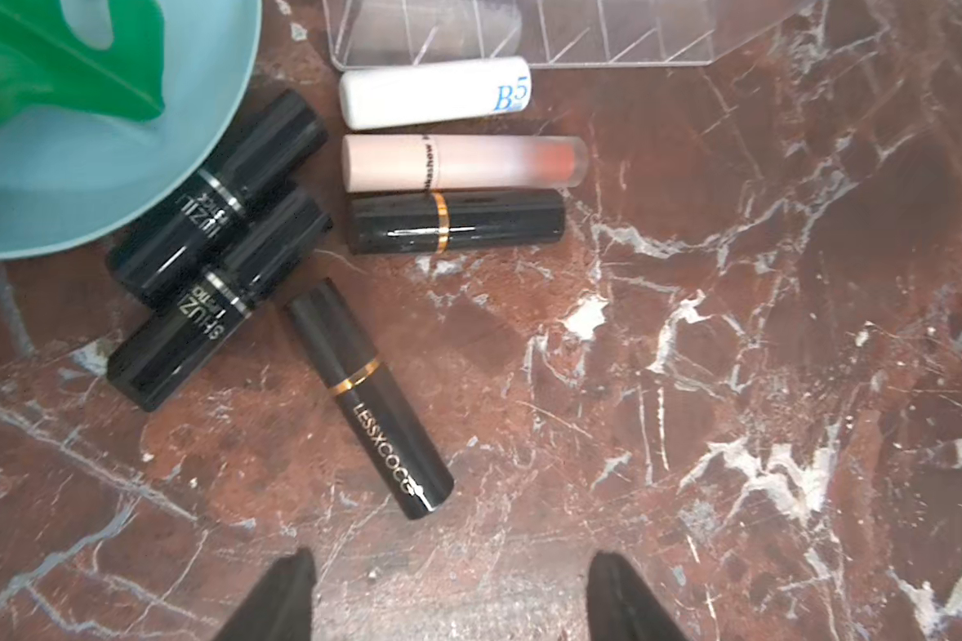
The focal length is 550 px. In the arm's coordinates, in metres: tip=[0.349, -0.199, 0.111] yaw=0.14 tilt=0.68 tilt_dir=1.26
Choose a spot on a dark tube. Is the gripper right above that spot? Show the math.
Dark tube: at (371, 399)
Spot straight below the gripper: (352, 466)
Offset right in the image ≈ 0.003 m
Offset up in the image ≈ 0.023 m
Image right, in the arm's axes = (cos(yaw), sin(yaw)) = (cos(0.14), sin(0.14)) = (0.990, 0.140)
Image up, in the arm's axes = (-sin(yaw), cos(yaw)) = (-0.140, 0.990)
Move = offset right · image right + offset up · image up = 0.003 · (0.990, 0.140) + 0.023 · (-0.140, 0.990) = (0.000, 0.023) m
Target = tip + move = (0.349, -0.199) + (0.000, 0.023) = (0.349, -0.176) m
Length of the move = √(0.000² + 0.023²) = 0.023 m
Lined up (within 0.02 m)? 0.023 ≥ 0.02, so no
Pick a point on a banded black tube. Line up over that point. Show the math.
Banded black tube: at (456, 221)
Spot straight below the gripper: (352, 466)
Offset right in the image ≈ 0.031 m
Offset up in the image ≈ 0.078 m
Image right, in the arm's axes = (cos(yaw), sin(yaw)) = (cos(0.14), sin(0.14)) = (0.990, 0.140)
Image up, in the arm's axes = (-sin(yaw), cos(yaw)) = (-0.140, 0.990)
Move = offset right · image right + offset up · image up = 0.031 · (0.990, 0.140) + 0.078 · (-0.140, 0.990) = (0.020, 0.082) m
Target = tip + move = (0.349, -0.199) + (0.020, 0.082) = (0.369, -0.117) m
Length of the move = √(0.020² + 0.082²) = 0.084 m
Lined up already (within 0.02 m)? 0.084 ≥ 0.02, so no
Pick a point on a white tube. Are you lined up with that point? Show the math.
White tube: at (434, 91)
Spot straight below the gripper: (352, 466)
Offset right in the image ≈ 0.024 m
Offset up in the image ≈ 0.121 m
Image right, in the arm's axes = (cos(yaw), sin(yaw)) = (cos(0.14), sin(0.14)) = (0.990, 0.140)
Image up, in the arm's axes = (-sin(yaw), cos(yaw)) = (-0.140, 0.990)
Move = offset right · image right + offset up · image up = 0.024 · (0.990, 0.140) + 0.121 · (-0.140, 0.990) = (0.007, 0.123) m
Target = tip + move = (0.349, -0.199) + (0.007, 0.123) = (0.356, -0.076) m
Length of the move = √(0.007² + 0.123²) = 0.123 m
Lined up (within 0.02 m)? 0.123 ≥ 0.02, so no
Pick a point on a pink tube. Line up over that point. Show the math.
Pink tube: at (464, 162)
Spot straight below the gripper: (352, 466)
Offset right in the image ≈ 0.035 m
Offset up in the image ≈ 0.098 m
Image right, in the arm's axes = (cos(yaw), sin(yaw)) = (cos(0.14), sin(0.14)) = (0.990, 0.140)
Image up, in the arm's axes = (-sin(yaw), cos(yaw)) = (-0.140, 0.990)
Move = offset right · image right + offset up · image up = 0.035 · (0.990, 0.140) + 0.098 · (-0.140, 0.990) = (0.021, 0.102) m
Target = tip + move = (0.349, -0.199) + (0.021, 0.102) = (0.370, -0.097) m
Length of the move = √(0.021² + 0.102²) = 0.104 m
Lined up already (within 0.02 m)? 0.104 ≥ 0.02, so no
